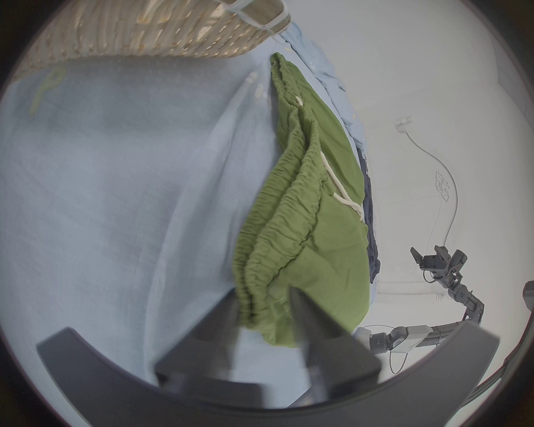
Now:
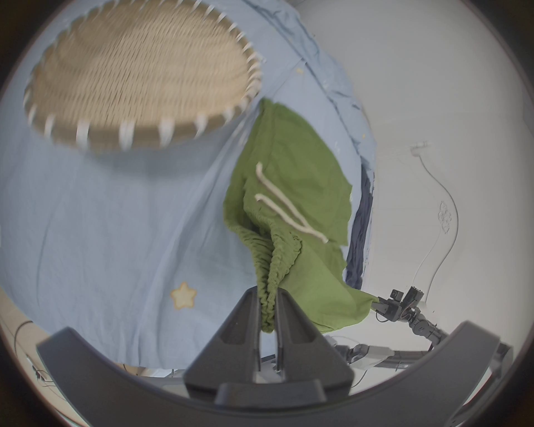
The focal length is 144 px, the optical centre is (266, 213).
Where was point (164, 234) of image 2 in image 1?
[145, 250]
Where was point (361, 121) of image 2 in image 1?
[349, 102]
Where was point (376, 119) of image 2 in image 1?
[356, 103]
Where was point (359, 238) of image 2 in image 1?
[369, 221]
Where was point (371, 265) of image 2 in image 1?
[381, 247]
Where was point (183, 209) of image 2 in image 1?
[181, 189]
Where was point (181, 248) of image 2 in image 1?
[188, 273]
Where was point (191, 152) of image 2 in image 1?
[189, 96]
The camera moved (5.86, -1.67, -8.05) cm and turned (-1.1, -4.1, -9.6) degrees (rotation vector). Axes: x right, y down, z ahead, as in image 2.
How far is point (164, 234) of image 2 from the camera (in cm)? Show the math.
In image 1: (145, 250)
Lens distortion: too large to triangulate
Depth ~ 14.1 cm
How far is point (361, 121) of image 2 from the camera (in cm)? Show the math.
In image 1: (349, 102)
Lens distortion: too large to triangulate
Depth ~ 62.2 cm
